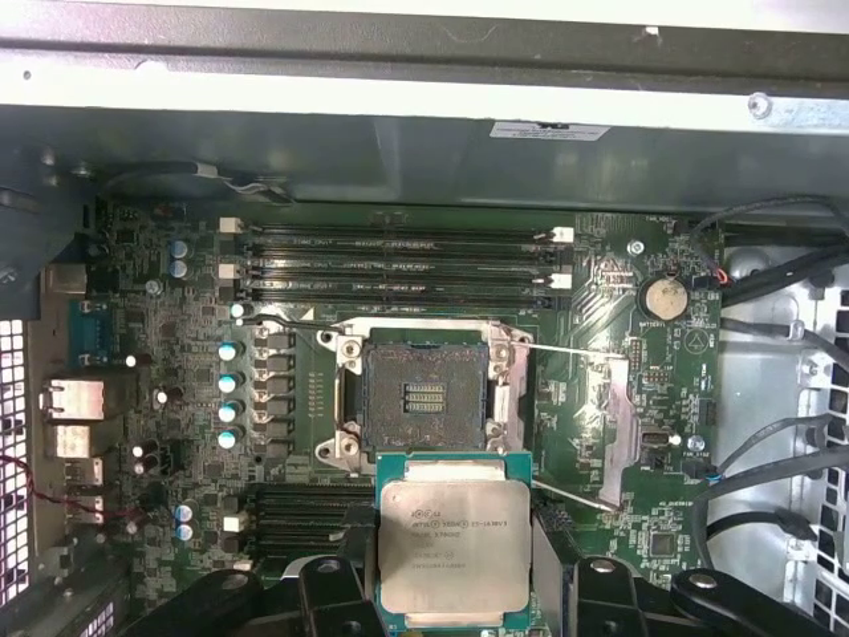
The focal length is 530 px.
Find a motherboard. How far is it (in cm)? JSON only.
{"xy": [301, 344], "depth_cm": 25.1}
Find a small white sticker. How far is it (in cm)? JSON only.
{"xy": [502, 132], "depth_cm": 14.3}
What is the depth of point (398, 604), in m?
0.146
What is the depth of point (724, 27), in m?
0.100
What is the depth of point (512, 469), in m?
0.152
